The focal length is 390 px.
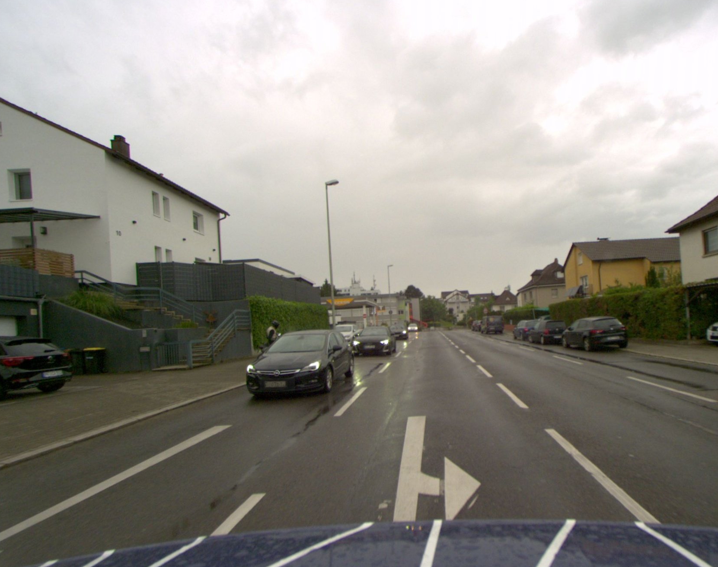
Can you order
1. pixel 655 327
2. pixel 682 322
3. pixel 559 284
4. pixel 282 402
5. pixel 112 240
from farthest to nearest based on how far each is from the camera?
pixel 559 284 → pixel 112 240 → pixel 655 327 → pixel 682 322 → pixel 282 402

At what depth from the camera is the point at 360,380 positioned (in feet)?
39.0

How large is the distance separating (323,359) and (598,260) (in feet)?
120

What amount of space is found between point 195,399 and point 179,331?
8317 mm

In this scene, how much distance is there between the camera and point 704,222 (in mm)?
19031

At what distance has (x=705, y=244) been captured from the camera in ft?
63.5

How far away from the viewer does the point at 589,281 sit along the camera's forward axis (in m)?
38.2

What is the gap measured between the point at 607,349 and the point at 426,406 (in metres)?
12.9

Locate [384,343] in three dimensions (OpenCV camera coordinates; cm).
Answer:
(138, 292, 1878)

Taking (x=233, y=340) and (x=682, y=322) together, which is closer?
(x=682, y=322)

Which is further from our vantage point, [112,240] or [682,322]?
[112,240]

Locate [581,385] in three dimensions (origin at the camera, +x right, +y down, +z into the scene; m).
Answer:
(5.38, 2.45, 8.41)

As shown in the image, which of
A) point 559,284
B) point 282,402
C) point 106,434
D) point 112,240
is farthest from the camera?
point 559,284

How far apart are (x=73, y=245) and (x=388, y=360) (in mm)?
14453

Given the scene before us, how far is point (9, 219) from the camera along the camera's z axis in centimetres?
1914

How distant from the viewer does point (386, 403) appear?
8.03 meters

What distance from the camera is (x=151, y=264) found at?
69.1ft

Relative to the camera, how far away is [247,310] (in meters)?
21.1

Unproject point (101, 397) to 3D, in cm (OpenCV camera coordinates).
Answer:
(-606, 288, 1091)

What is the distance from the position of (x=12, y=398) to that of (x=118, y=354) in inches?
179

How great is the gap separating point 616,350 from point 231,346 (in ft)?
55.6

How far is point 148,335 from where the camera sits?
1602 cm

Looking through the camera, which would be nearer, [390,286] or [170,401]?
[170,401]
